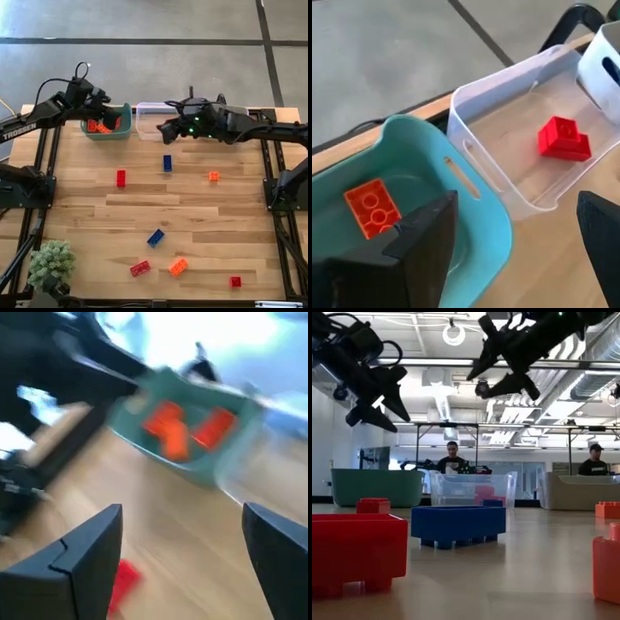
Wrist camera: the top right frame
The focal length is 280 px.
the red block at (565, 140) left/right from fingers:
66 mm to the right.
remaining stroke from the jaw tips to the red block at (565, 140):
208 mm.
